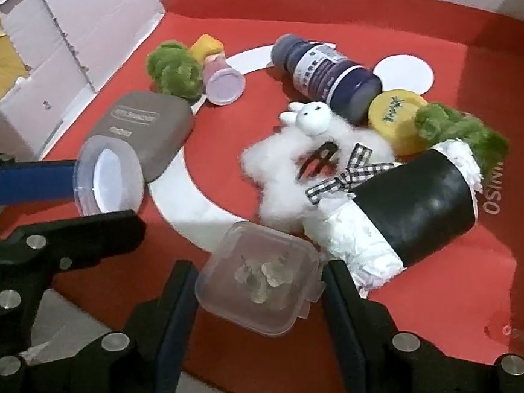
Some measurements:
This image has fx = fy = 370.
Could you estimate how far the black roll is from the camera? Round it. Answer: 0.11 meters
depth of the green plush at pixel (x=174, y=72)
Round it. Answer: 0.18 meters
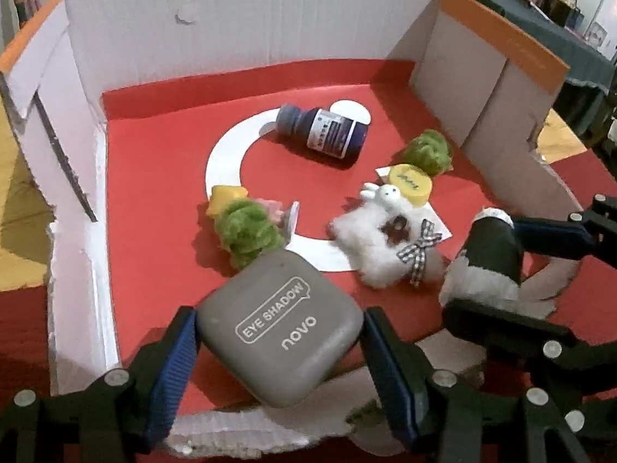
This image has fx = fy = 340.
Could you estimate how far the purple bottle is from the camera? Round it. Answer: 0.20 meters
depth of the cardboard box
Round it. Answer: 0.18 meters
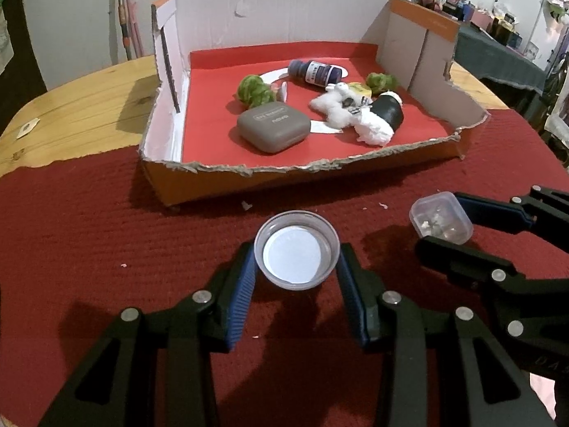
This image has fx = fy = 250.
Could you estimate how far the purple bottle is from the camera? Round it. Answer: 0.25 meters
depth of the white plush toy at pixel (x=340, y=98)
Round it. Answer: 0.23 meters
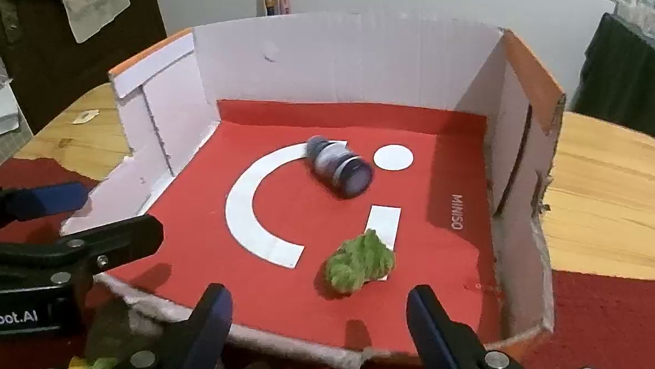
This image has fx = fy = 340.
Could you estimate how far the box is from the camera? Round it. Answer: 0.33 meters
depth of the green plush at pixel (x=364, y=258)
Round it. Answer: 0.17 meters
